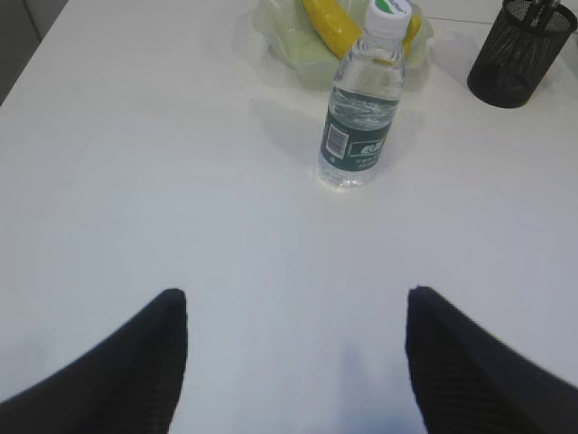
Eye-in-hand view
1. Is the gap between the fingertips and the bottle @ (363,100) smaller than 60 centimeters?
yes
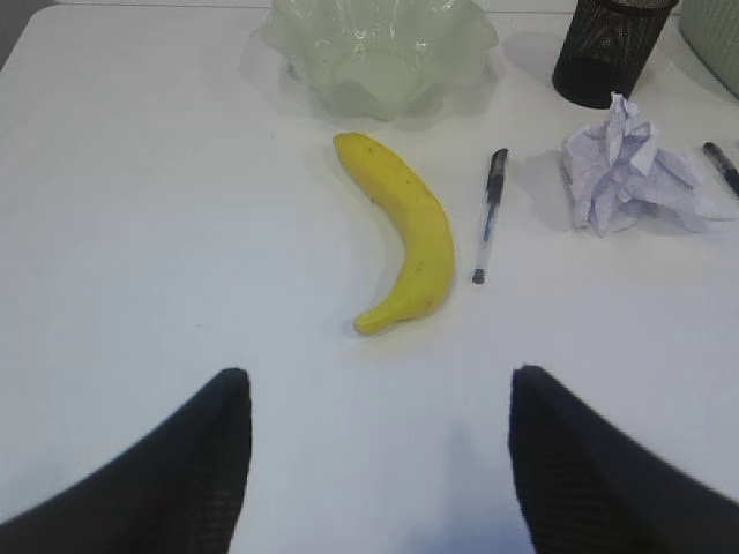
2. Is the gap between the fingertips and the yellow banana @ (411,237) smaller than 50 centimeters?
yes
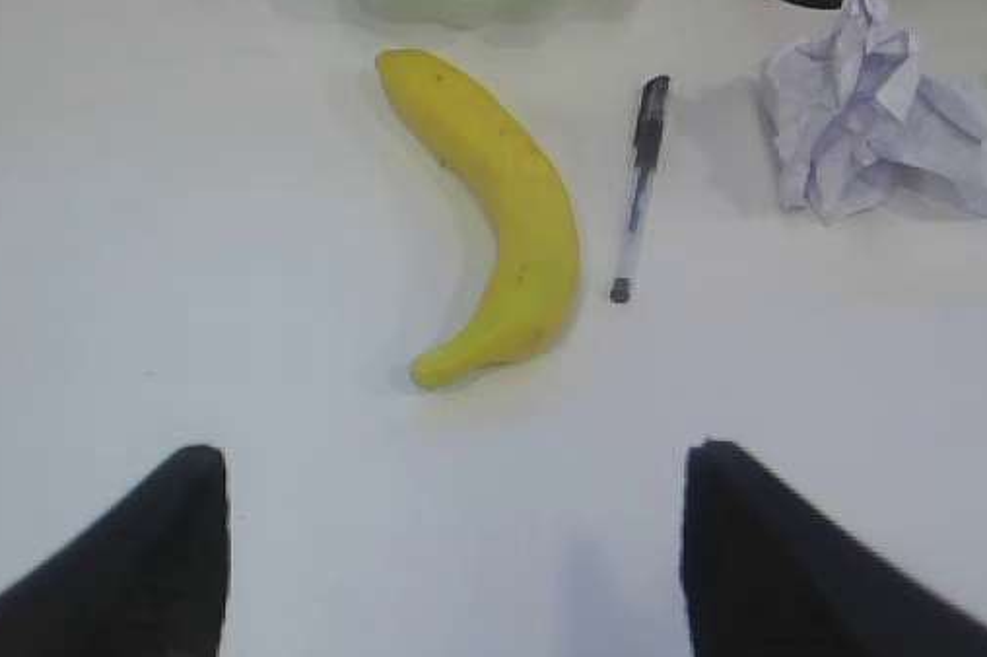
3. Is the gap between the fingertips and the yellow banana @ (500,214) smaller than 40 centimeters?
yes
